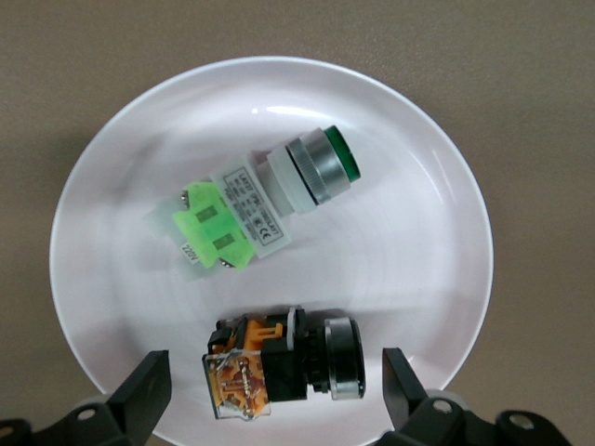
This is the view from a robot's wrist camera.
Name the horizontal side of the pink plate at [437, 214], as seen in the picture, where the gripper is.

Left.

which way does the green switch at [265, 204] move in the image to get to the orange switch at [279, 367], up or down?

Down.

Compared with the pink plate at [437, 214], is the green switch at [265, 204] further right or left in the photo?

Left.

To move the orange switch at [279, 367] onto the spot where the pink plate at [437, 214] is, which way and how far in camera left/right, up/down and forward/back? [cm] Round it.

Right by 7cm, up by 6cm and forward by 1cm.

